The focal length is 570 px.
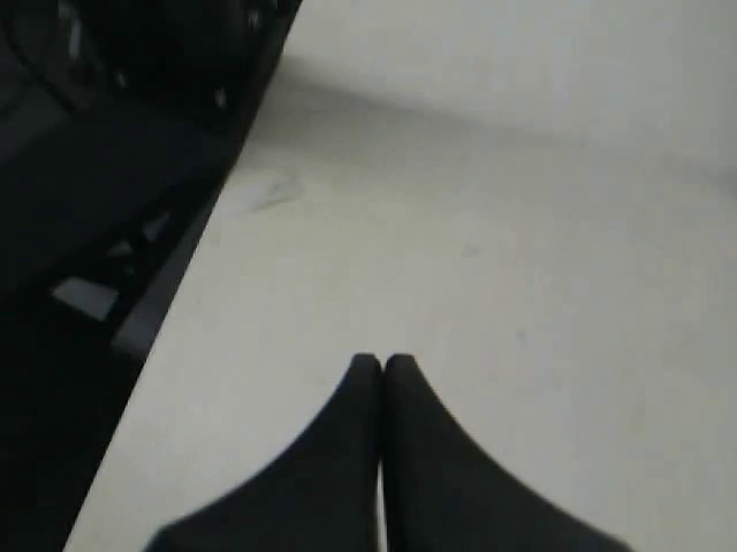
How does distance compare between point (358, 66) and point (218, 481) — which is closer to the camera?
point (218, 481)

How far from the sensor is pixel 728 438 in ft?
0.996

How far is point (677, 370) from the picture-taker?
0.320 m

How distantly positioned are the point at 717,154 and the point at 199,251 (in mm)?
348

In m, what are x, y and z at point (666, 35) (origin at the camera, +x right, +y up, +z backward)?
(0.227, 0.166, -0.435)

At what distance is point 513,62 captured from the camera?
1.384ft

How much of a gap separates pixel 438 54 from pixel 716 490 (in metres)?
0.325

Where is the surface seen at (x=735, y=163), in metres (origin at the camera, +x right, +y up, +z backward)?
(0.246, 0.060, -0.383)

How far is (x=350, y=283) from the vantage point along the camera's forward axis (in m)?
0.342

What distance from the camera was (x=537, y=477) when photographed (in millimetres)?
293

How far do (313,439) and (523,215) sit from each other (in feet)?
1.008

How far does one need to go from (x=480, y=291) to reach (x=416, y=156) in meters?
0.104

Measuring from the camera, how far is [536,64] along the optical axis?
421mm

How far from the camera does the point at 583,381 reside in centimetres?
31.7

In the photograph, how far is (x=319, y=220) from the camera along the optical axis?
0.362 metres

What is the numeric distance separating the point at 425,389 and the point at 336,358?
22.6 centimetres

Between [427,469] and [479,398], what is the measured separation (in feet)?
0.819

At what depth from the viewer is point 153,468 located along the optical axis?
0.963 feet

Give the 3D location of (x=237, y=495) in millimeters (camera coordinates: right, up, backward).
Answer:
(-15, -28, -66)

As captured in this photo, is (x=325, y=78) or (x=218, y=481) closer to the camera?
(x=218, y=481)

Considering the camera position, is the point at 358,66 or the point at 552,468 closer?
the point at 552,468
